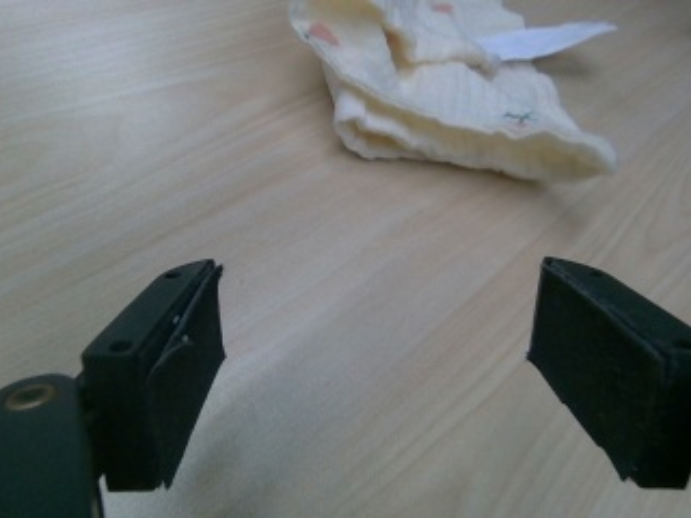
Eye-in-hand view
Q: How far away from the viewer does the spot at pixel <441, 158> sit?
A: 20.8 centimetres B: 85.8 centimetres C: 42.2 centimetres D: 10.2 centimetres
A: A
Q: Which lies at the greater depth: the spot at pixel <137, 83> or the spot at pixel <532, 460>?
A: the spot at pixel <137, 83> B: the spot at pixel <532, 460>
A: A
Q: What's the depth to the spot at pixel <374, 283>?
A: 10.2 centimetres B: 17.0 centimetres C: 28.3 centimetres
A: B
Q: Nearer to camera: the spot at pixel <320, 318>, or the spot at pixel <294, 143>?
A: the spot at pixel <320, 318> B: the spot at pixel <294, 143>
A: A
Q: how far away is the spot at pixel <588, 264> from the camera in this shot
A: 19.7 centimetres B: 43.0 centimetres
A: A
